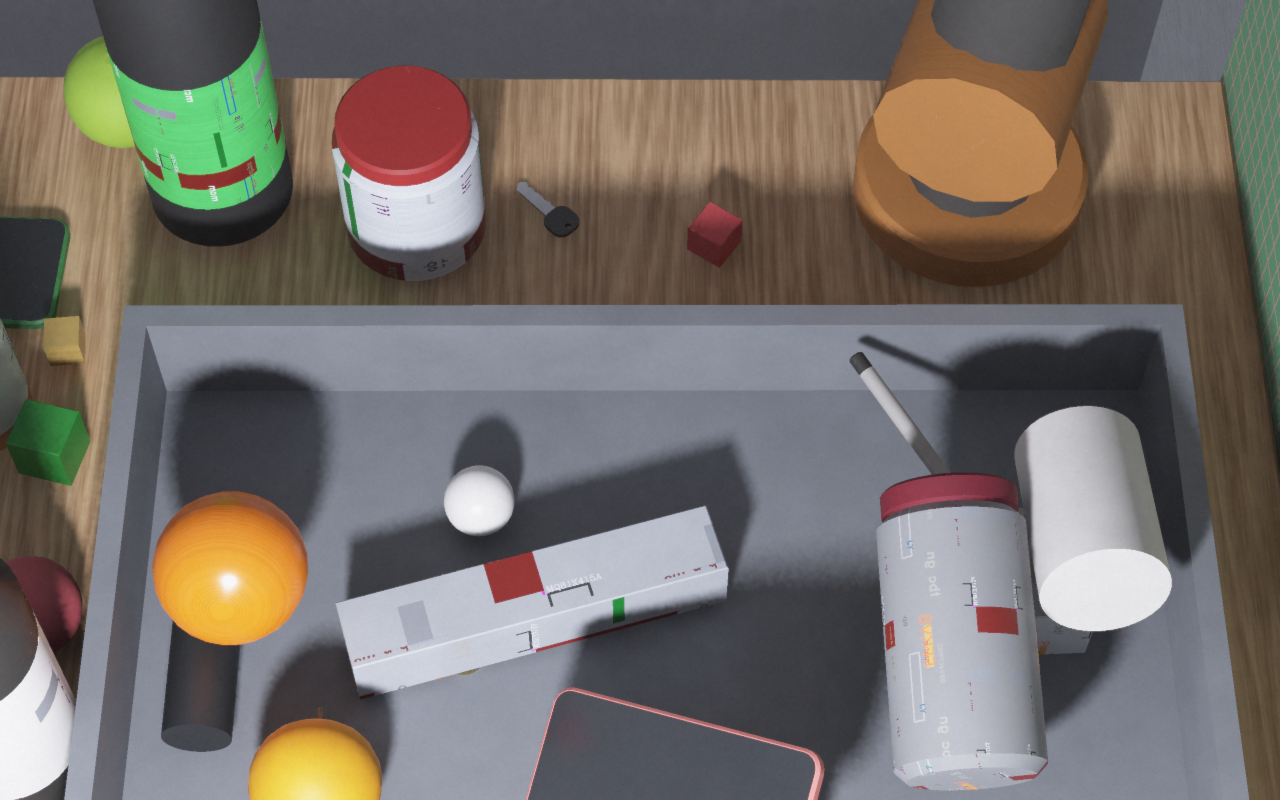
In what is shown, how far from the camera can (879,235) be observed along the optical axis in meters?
1.504

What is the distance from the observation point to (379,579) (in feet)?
4.593

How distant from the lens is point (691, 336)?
1.411 metres

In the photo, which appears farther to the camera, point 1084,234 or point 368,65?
point 368,65

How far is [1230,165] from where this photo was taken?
1.550 metres

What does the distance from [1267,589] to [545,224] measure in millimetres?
480

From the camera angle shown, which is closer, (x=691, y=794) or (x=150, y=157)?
(x=691, y=794)

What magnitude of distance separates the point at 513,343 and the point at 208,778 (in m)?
0.296

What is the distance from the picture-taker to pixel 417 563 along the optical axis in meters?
1.405

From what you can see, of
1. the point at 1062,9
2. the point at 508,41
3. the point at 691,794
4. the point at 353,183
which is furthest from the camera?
the point at 508,41

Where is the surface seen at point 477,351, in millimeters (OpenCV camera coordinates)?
(-93, -28, 1425)

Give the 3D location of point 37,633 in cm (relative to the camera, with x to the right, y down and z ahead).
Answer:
(-29.6, 11.5, 121.9)

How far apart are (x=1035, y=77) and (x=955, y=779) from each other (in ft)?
1.272

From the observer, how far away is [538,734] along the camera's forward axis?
4.437 feet

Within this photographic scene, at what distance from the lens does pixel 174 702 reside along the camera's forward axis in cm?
132.4

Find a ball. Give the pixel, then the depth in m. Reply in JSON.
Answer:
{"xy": [479, 500], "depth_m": 1.383}

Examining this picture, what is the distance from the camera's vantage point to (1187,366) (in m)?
1.388

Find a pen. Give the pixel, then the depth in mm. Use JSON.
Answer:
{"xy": [898, 414], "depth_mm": 1380}

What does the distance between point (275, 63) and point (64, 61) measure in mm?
160
